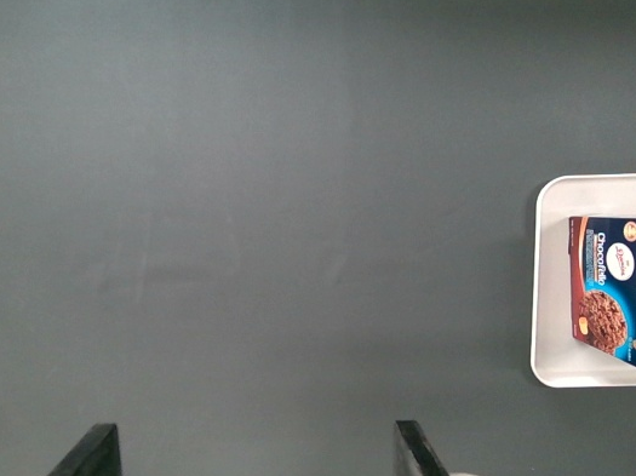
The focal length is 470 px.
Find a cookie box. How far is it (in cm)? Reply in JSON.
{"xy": [623, 288], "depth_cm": 49.6}
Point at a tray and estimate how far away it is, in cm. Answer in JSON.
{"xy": [550, 279], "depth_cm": 58.8}
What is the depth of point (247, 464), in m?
0.635
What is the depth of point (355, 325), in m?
0.605
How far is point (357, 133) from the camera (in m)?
0.573
